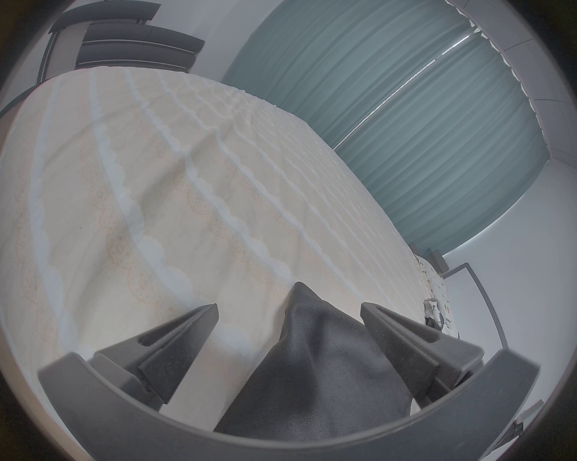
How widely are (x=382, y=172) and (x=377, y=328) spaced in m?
1.610

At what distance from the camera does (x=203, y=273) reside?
0.101 m

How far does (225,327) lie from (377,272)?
1.119 feet

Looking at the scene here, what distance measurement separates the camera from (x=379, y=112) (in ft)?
3.451

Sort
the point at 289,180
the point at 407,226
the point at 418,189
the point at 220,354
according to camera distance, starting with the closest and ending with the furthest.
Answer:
1. the point at 220,354
2. the point at 289,180
3. the point at 418,189
4. the point at 407,226

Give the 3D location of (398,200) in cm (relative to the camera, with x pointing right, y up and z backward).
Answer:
(109.6, 30.2, -133.5)

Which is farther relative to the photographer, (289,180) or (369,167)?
(369,167)

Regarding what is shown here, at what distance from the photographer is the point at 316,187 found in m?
0.338

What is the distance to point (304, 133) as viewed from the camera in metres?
0.733

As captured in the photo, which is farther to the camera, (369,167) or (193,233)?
(369,167)

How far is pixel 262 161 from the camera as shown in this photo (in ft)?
0.800

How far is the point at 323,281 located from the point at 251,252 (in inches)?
3.87

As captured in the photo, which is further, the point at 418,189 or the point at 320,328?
the point at 418,189

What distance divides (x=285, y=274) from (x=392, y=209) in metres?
1.664

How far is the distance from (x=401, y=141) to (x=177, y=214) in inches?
65.95

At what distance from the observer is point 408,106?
912mm

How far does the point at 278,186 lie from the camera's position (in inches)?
9.19

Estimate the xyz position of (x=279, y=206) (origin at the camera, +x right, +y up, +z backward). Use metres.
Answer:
(-0.011, 0.033, -0.208)

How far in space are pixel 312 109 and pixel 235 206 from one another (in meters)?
1.622

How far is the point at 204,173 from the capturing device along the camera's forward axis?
0.485 feet

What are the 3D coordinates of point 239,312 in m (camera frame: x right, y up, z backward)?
(-0.036, -0.060, -0.103)

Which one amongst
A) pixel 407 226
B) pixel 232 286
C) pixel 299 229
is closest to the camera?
pixel 232 286

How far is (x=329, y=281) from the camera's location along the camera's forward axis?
191 mm
